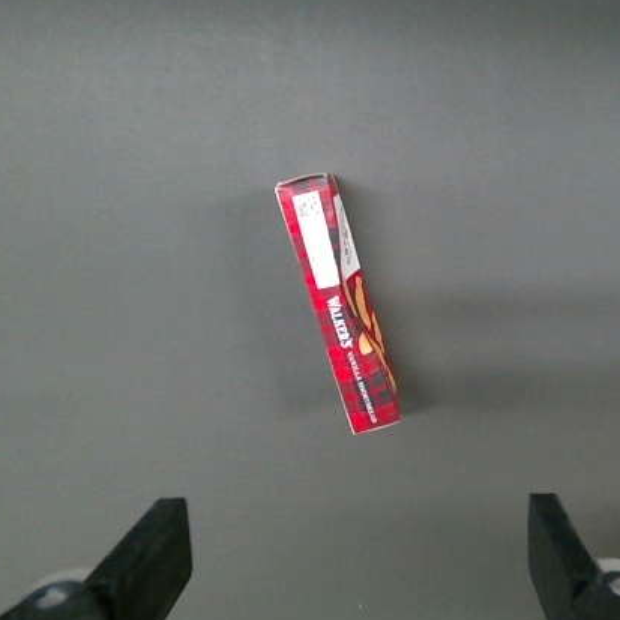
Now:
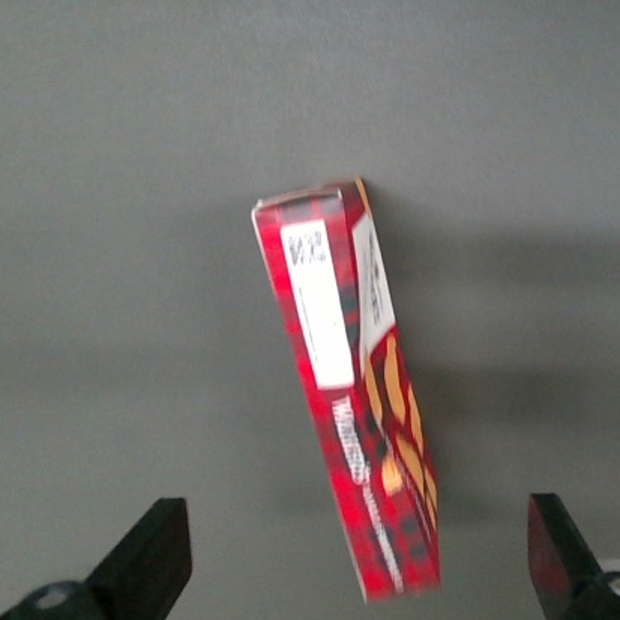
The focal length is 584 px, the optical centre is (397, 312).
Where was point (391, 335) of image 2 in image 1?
[357, 275]
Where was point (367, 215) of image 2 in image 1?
[338, 196]
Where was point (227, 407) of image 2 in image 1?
[247, 338]
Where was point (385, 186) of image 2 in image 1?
[348, 179]
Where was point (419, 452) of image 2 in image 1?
[382, 351]
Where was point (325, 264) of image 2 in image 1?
[319, 215]
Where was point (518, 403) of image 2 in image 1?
[445, 319]
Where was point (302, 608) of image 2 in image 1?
[306, 489]
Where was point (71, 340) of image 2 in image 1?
[136, 297]
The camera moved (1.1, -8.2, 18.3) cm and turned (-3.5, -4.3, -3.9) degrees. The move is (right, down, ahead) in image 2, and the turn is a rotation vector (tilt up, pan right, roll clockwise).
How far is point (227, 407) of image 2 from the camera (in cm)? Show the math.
Same point in image 1: (247, 338)
Lens distortion: small
Corrected for the turn = (247, 338) rotated by (3.5, 4.3, 3.9) degrees = (293, 294)
Disparity in y = 294 - 407 = -113 px
Pixels from centre = 294 - 312 = -18 px
Depth = (focal length * move down - pixels from centre * move ahead) / disparity = (584 * (-8.2) - (-18) * 18.3) / (-113) = (-4788.8 - (-329.4)) / (-113) = -4459.4 / (-113) = 39.5 cm
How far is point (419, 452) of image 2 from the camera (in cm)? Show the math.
Same point in image 1: (382, 351)
Lens distortion: small
Corrected for the turn = (382, 351) rotated by (3.5, 4.3, 3.9) degrees = (424, 316)
Disparity in y = 316 - 452 = -136 px
Pixels from centre = 316 - 312 = 4 px
Depth = (focal length * move down - pixels from centre * move ahead) / disparity = (584 * (-8.2) - 4 * 18.3) / (-136) = (-4788.8 - 73.2) / (-136) = -4862 / (-136) = 35.8 cm
